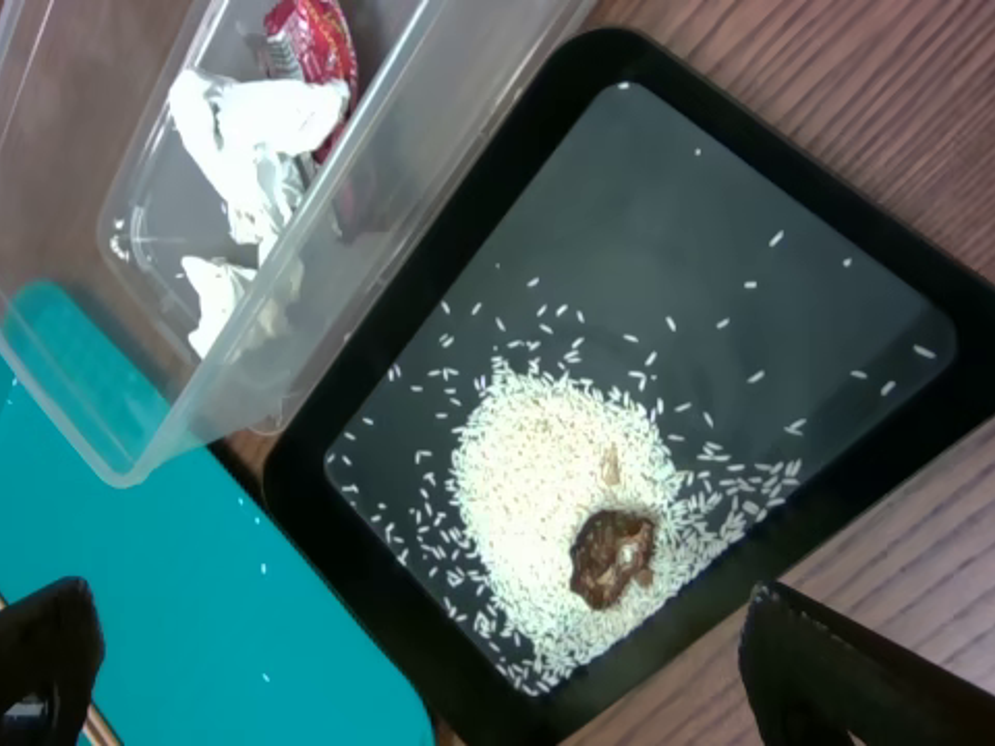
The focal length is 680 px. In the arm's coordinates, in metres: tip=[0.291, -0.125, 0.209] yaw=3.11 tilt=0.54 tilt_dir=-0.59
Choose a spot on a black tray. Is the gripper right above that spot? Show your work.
Black tray: pixel (969, 324)
Spot straight below the gripper: (651, 386)
Error right in the image ≈ 0.104 m
Error up in the image ≈ 0.032 m
Image right, in the arm's axes = (cos(yaw), sin(yaw)) = (cos(3.11), sin(3.11)) = (-1.000, 0.032)
Image up, in the arm's axes = (-sin(yaw), cos(yaw)) = (-0.032, -1.000)
Move = error right × image right + error up × image up = 0.104 × (-1.000, 0.032) + 0.032 × (-0.032, -1.000) = (-0.105, -0.029) m
Target = tip + move = (0.291, -0.125) + (-0.105, -0.029) = (0.186, -0.154) m
Length of the move = √((-0.105)² + (-0.029)²) = 0.109 m
Lined up (within 0.02 m)? 0.109 ≥ 0.02, so no
